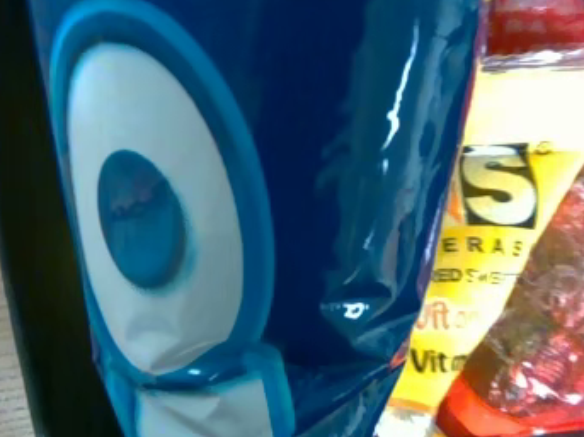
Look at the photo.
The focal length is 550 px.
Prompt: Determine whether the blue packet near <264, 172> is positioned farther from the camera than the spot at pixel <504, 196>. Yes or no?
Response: no

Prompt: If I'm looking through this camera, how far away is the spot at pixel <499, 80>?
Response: The camera depth at the spot at pixel <499, 80> is 117 mm.

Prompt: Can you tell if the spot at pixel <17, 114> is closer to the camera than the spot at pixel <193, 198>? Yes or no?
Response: no

